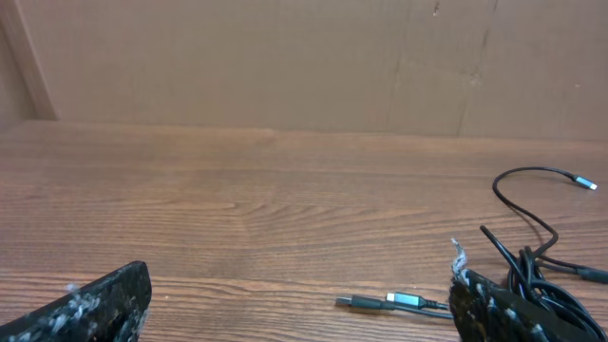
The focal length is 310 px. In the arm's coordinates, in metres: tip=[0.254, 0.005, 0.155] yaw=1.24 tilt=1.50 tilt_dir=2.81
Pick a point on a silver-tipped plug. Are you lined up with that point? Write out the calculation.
Silver-tipped plug: at (361, 303)
Spot straight below the gripper: below the picture
Gap right in the picture ≈ 0.056 m
Gap up in the picture ≈ 0.113 m
Picture right, in the arm's axes = (cos(yaw), sin(yaw)) = (cos(1.24), sin(1.24)) = (0.325, 0.946)
Picture up, in the arm's axes = (-sin(yaw), cos(yaw)) = (-0.946, 0.325)
Move = gap right × picture right + gap up × picture up = 0.056 × (0.325, 0.946) + 0.113 × (-0.946, 0.325) = (-0.089, 0.090) m
Target = tip + move = (0.254, 0.005) + (-0.089, 0.090) = (0.165, 0.095) m
Length of the move = √((-0.089)² + 0.090²) = 0.127 m
Lined up (within 0.02 m)? 0.127 ≥ 0.02, so no
